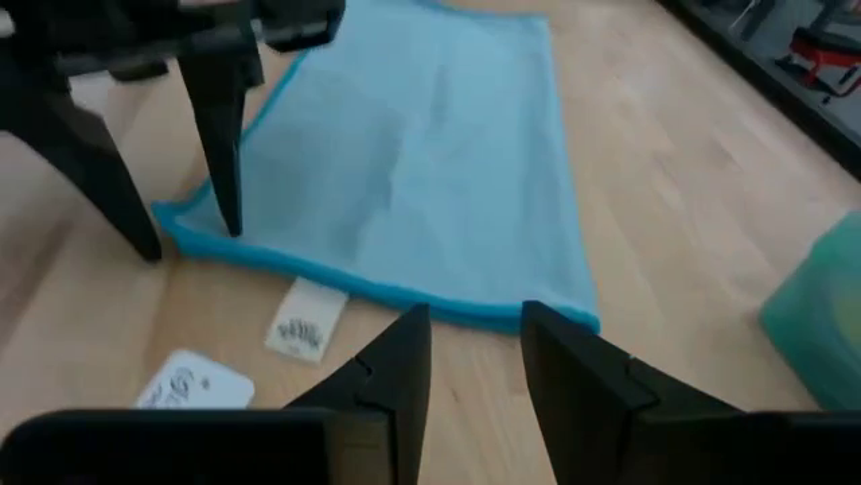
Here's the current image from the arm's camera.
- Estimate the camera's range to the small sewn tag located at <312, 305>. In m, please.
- 0.191 m
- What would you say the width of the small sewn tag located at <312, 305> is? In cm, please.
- 2.6 cm
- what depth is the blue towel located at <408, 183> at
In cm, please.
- 25.5 cm
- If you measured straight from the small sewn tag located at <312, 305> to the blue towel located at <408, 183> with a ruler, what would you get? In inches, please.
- 3.8 in
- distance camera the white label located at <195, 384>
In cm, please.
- 16.0 cm
